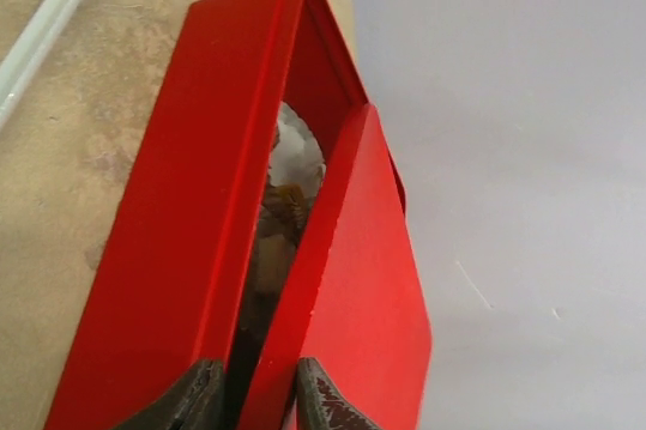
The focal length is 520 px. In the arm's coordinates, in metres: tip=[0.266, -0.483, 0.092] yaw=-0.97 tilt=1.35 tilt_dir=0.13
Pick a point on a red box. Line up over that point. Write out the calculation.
Red box: at (261, 53)
Going straight down, the gripper lands at: (137, 372)
Error right in the image ≈ 0.032 m
Error up in the image ≈ 0.132 m
Image right, in the arm's axes = (cos(yaw), sin(yaw)) = (cos(-0.97), sin(-0.97)) = (0.565, -0.825)
Image up, in the arm's axes = (-sin(yaw), cos(yaw)) = (0.825, 0.565)
Move = error right × image right + error up × image up = 0.032 × (0.565, -0.825) + 0.132 × (0.825, 0.565) = (0.127, 0.048) m
New position = tip + move = (0.266, -0.483) + (0.127, 0.048) = (0.393, -0.435) m
Length of the move = √(0.127² + 0.048²) = 0.136 m
Lined up already (within 0.02 m)? 0.136 ≥ 0.02, so no
